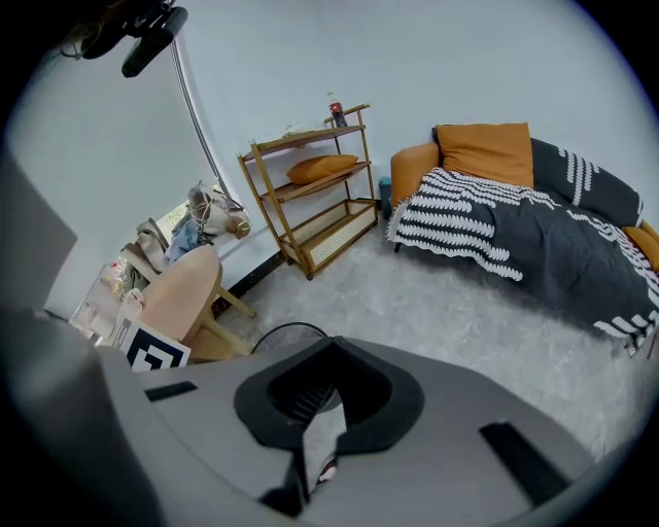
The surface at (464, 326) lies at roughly 47.7 cm from the camera.
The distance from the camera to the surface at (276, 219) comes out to 89.9 cm.
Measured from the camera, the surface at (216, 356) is 24.2 cm away.
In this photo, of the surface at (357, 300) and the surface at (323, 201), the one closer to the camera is the surface at (357, 300).
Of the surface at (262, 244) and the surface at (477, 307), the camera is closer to the surface at (477, 307).
